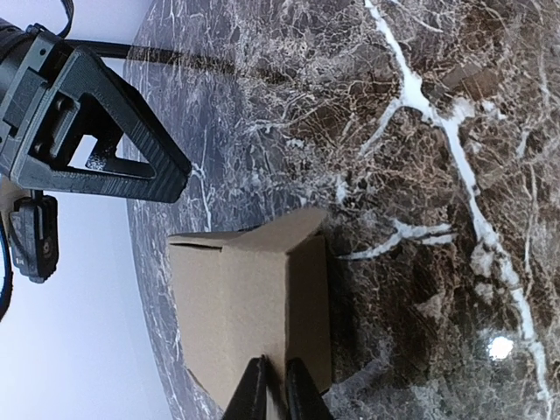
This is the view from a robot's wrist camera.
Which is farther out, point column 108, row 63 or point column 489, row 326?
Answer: Probably point column 108, row 63.
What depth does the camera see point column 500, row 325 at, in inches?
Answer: The camera is 3.9in from point column 500, row 325.
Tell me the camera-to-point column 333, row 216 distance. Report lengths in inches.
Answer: Approximately 6.8in.
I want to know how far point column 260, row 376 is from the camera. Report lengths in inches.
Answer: That's 3.0in.
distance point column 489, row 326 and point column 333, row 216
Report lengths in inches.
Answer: approx 4.1in
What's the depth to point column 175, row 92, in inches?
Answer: Depth: 13.5in.
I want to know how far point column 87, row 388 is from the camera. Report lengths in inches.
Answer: Roughly 18.7in.
